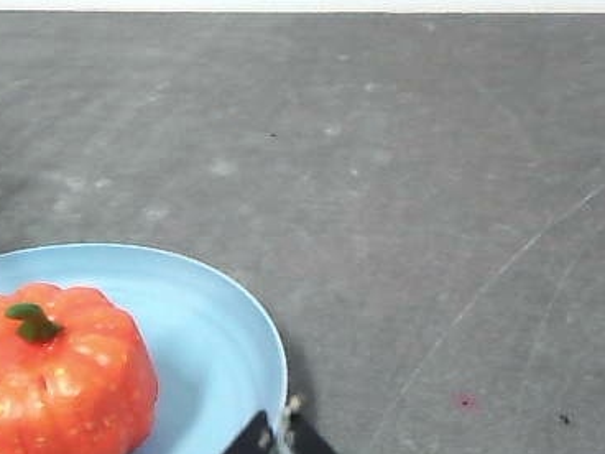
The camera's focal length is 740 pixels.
i need the depth for the surface at (350,63)

Approx. 62.8 centimeters.

What's the distance from my viewpoint to the surface at (115,150)?

Approx. 50.5 centimeters.

Guess how far the surface at (323,217) is from the lens.

Approx. 41.9 centimeters.

Please determine whether the surface at (293,166) is closer to the camera than the surface at (433,231).

Nope.

depth from camera for the surface at (388,347)

Approx. 32.4 centimeters.

camera to the surface at (451,145) distance pls

Approx. 48.9 centimeters.

